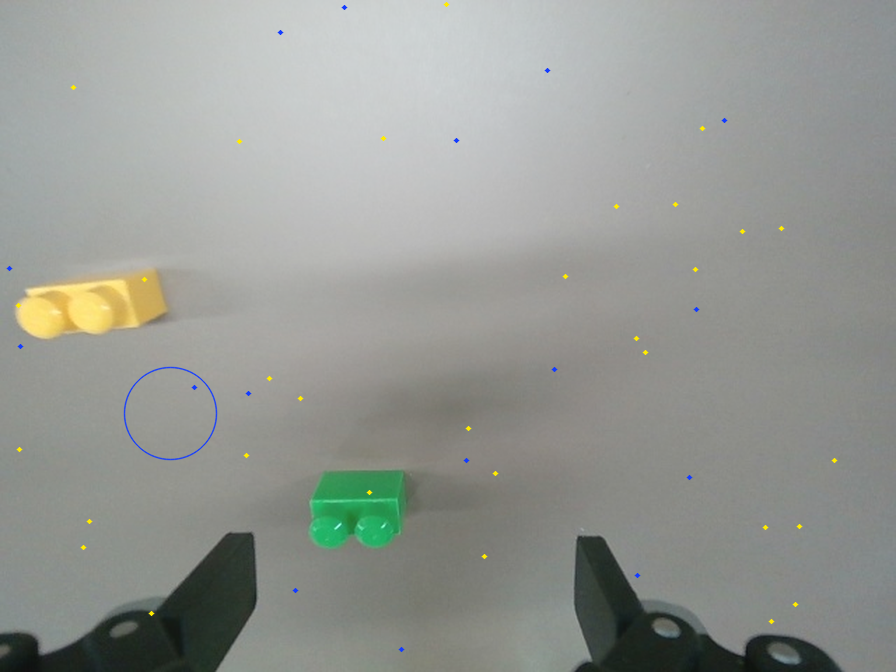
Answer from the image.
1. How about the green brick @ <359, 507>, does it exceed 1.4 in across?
yes
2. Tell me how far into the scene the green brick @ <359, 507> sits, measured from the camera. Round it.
about 15 in
